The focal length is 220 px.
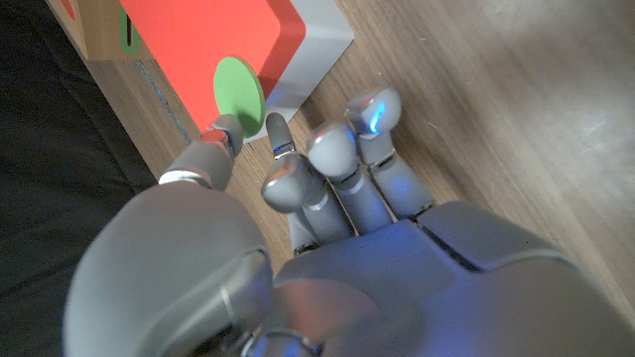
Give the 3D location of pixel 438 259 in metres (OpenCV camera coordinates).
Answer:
(0.037, 0.020, 0.065)

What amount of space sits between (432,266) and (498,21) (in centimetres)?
13.4

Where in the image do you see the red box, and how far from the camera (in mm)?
[198, 34], 155 mm

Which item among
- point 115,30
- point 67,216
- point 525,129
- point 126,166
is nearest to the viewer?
point 525,129

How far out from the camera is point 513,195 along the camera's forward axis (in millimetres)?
142

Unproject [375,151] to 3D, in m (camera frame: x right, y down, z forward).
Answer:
(0.028, -0.014, 0.099)

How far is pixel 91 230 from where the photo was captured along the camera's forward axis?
48.7cm

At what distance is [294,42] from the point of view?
129 millimetres

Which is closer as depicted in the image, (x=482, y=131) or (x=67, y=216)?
(x=482, y=131)

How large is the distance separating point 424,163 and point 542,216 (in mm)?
74

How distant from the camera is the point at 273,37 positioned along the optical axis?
12.0cm

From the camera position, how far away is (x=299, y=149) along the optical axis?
0.791 ft

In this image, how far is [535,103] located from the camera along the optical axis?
0.121 m

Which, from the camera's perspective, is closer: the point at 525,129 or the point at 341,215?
the point at 341,215

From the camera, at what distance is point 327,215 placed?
0.341 ft

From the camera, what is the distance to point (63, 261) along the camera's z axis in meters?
0.450

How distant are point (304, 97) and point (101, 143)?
622 millimetres

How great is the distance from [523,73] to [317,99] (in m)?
0.139
